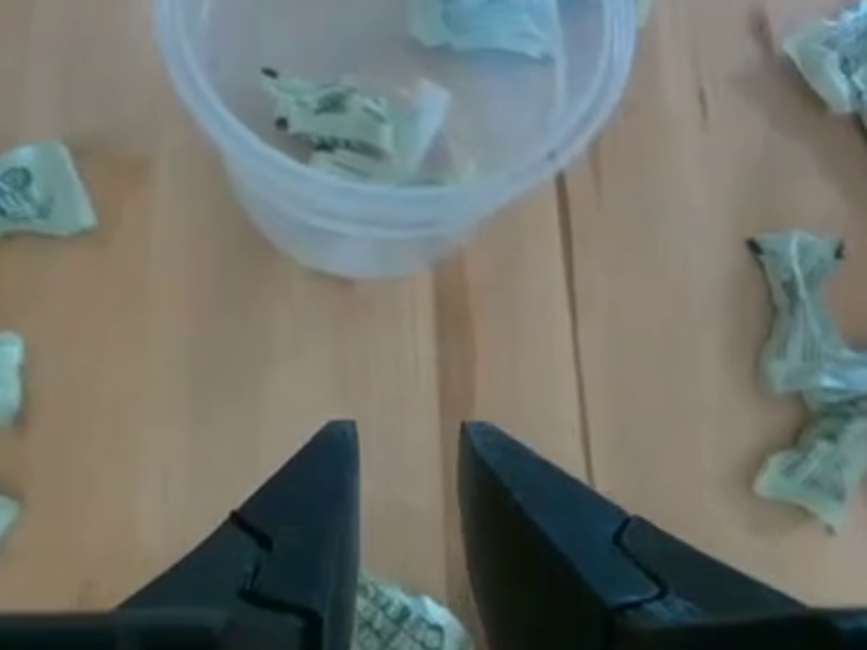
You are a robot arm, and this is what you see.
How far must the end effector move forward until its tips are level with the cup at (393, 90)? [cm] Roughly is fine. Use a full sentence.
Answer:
To be level with the cup at (393, 90), the gripper must still advance 17 cm.
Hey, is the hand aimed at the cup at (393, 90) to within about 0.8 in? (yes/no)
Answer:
no
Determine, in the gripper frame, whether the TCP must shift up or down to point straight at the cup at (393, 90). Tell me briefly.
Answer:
Go up.
